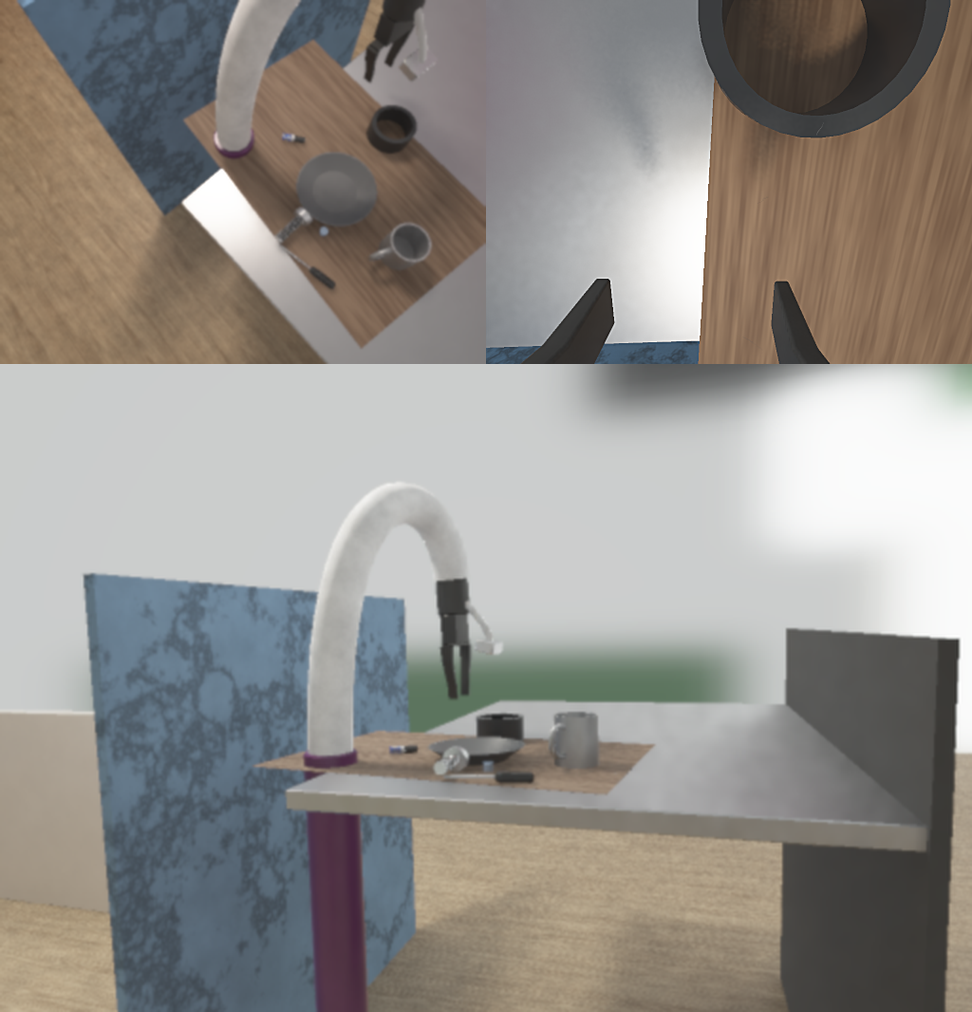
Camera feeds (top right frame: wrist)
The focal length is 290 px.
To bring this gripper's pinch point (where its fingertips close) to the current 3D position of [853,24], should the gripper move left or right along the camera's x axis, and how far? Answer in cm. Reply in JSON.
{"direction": "right", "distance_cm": 7.9}

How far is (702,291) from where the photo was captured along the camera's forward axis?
0.636 feet

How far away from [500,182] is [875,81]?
0.212m

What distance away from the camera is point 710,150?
0.558ft

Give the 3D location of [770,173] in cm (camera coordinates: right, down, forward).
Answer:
(2.5, -0.5, 17.4)

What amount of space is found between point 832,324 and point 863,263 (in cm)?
5.0

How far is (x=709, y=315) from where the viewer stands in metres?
0.198

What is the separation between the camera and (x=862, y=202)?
178 mm

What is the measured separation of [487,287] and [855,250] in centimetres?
24.2

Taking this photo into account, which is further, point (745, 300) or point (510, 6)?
point (745, 300)

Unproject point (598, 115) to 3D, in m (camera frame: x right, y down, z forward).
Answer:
(-0.074, -0.037, 0.166)

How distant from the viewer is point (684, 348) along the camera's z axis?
58.7 cm

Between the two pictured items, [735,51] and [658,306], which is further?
[658,306]

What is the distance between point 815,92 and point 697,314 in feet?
0.525

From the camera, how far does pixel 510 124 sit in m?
0.167

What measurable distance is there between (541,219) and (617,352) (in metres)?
0.523

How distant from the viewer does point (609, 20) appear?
154 millimetres

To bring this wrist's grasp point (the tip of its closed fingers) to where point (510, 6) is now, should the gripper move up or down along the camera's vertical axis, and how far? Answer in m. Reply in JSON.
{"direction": "up", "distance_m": 0.136}

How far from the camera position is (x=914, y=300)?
19.5cm

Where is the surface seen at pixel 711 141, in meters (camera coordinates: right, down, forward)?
(-0.010, -0.023, 0.169)

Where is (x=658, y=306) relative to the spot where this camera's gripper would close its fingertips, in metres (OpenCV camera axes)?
(-0.034, 0.040, 0.092)

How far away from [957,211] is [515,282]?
286 millimetres

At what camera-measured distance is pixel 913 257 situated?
0.187 metres

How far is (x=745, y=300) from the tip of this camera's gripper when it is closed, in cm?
10.0
